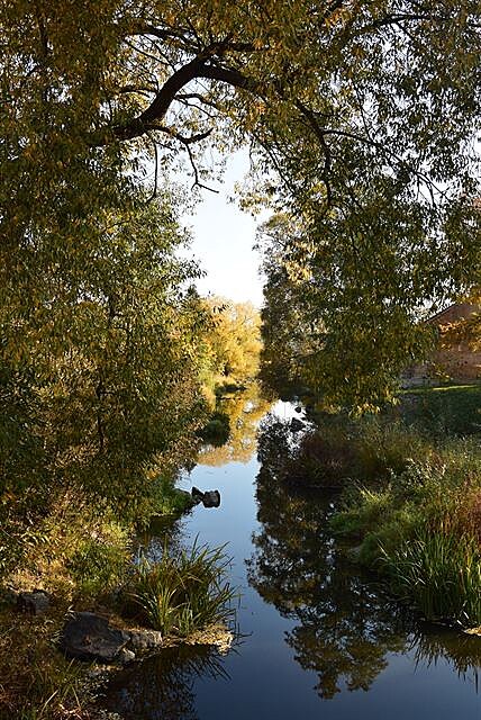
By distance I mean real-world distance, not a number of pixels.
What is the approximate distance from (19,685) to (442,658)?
5.42 metres

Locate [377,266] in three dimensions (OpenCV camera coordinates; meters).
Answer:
(1.30, -0.89, 6.17)

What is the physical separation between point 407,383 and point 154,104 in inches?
1231

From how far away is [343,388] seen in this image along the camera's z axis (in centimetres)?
605

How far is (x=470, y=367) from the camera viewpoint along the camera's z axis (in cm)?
3325

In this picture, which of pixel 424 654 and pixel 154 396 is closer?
pixel 154 396

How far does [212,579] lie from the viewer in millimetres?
9555

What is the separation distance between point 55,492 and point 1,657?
6.26 feet

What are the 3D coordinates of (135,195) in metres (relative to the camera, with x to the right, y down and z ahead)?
(-1.13, -1.78, 7.00)

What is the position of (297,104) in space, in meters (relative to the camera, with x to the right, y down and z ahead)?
(0.51, -2.29, 5.80)

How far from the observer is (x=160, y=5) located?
603 cm

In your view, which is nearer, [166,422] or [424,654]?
[166,422]

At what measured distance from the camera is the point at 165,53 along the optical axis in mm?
8594

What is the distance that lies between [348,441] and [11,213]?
602 inches

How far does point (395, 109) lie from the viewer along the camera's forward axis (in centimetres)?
655

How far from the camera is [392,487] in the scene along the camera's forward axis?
46.5 feet

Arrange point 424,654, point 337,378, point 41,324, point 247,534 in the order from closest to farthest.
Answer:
point 41,324
point 337,378
point 424,654
point 247,534

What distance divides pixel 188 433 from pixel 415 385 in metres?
26.3

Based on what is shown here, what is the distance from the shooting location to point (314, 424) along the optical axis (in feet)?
89.2

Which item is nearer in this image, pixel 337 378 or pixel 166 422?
pixel 337 378

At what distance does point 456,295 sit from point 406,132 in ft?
5.81

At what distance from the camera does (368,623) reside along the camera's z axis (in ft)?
32.2

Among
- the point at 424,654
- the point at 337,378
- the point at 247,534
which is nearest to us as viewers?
the point at 337,378
